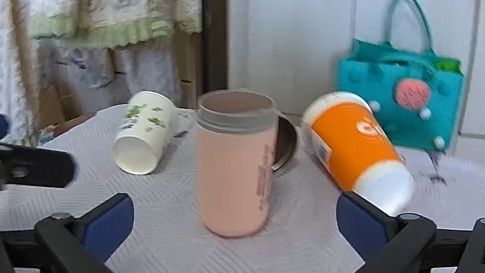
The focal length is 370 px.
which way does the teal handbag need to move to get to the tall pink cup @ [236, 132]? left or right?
left
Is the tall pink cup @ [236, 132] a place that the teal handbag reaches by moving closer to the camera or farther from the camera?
closer
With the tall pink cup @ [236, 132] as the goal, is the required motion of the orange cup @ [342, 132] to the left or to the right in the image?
left
